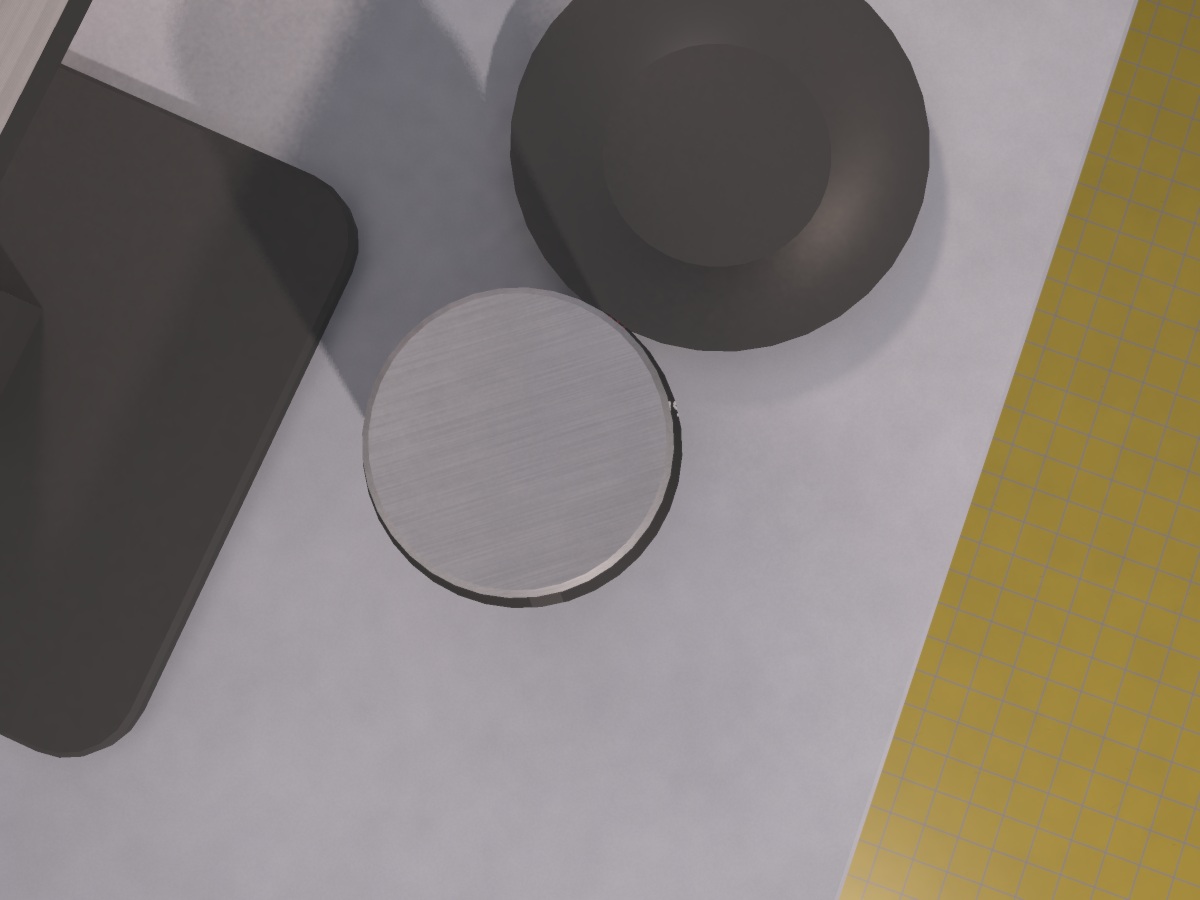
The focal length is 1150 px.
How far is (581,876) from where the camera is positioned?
396 millimetres

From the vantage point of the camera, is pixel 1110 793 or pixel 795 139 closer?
pixel 795 139

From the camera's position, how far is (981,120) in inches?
16.52

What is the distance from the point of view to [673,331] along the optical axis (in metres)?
0.398

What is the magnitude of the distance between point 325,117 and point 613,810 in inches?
10.54

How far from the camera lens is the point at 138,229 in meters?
0.405

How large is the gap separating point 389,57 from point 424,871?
290mm

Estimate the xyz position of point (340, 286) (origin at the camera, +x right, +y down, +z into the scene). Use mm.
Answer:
(-91, -58, 406)

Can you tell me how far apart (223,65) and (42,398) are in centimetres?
13.6

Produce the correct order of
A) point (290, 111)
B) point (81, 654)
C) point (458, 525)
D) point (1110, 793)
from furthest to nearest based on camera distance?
point (1110, 793), point (290, 111), point (81, 654), point (458, 525)

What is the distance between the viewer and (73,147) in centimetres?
40.8

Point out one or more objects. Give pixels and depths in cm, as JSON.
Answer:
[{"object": "jar", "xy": [521, 447], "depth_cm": 29.7}]

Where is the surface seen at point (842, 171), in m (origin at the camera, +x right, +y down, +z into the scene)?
(0.087, -0.099, 0.412)

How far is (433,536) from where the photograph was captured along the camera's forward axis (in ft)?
0.967

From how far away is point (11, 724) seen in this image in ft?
1.281

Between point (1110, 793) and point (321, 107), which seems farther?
point (1110, 793)

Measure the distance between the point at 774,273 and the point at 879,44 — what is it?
0.089 metres

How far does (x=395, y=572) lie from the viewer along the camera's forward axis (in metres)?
0.405
